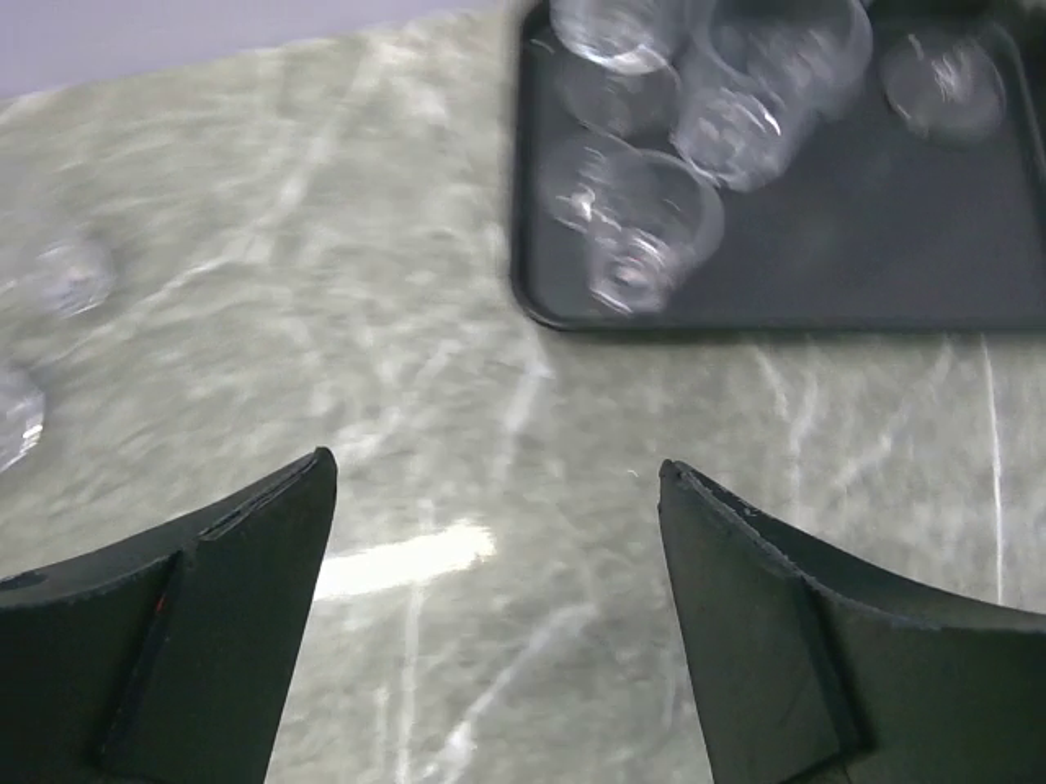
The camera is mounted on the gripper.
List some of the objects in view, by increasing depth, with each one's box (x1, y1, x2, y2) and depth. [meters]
- black tray: [510, 0, 1046, 335]; 0.378 m
- clear plastic cup: [585, 150, 724, 315]; 0.382 m
- clear plastic cup: [0, 158, 116, 317]; 0.385 m
- clear plastic cup: [538, 132, 641, 230]; 0.391 m
- clear plastic cup: [881, 31, 1007, 144]; 0.402 m
- clear plastic cup: [554, 54, 680, 139]; 0.405 m
- clear plastic cup: [672, 0, 871, 191]; 0.409 m

